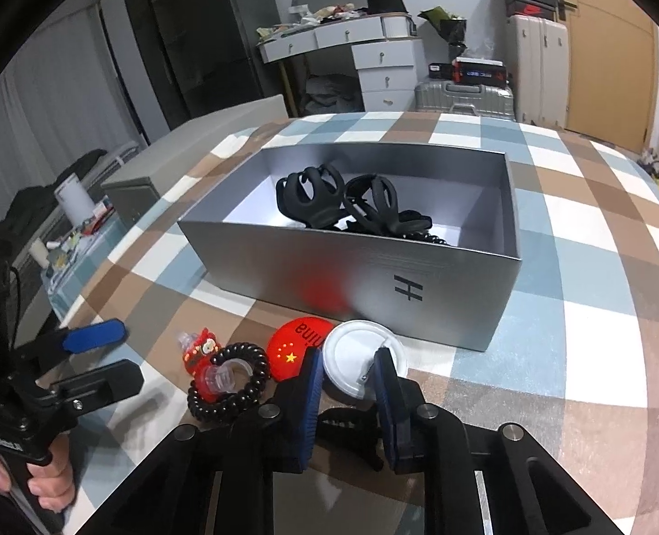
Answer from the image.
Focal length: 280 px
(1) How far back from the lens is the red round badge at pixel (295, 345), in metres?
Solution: Somewhere near 0.143 m.
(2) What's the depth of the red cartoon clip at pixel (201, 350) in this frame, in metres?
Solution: The red cartoon clip at pixel (201, 350) sits about 0.147 m away.
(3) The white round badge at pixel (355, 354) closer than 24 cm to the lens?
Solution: yes
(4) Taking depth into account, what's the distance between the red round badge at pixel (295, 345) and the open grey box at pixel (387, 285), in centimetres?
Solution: They're about 6.0 cm apart.
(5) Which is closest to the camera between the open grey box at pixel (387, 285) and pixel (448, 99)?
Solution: The open grey box at pixel (387, 285) is the nearer one.
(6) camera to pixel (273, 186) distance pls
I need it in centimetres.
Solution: Around 23.3 cm.
